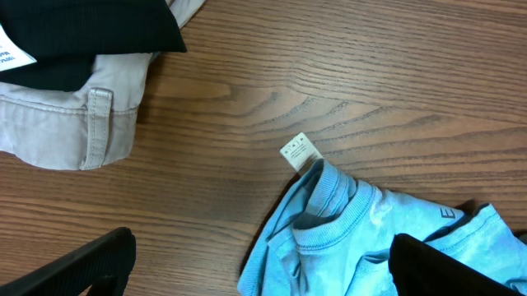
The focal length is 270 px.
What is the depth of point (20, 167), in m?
0.235
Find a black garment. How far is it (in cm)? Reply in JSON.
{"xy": [64, 31], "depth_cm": 11.5}
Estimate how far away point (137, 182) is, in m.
0.239
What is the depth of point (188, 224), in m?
0.247
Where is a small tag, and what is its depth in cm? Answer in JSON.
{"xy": [300, 153], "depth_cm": 23.8}
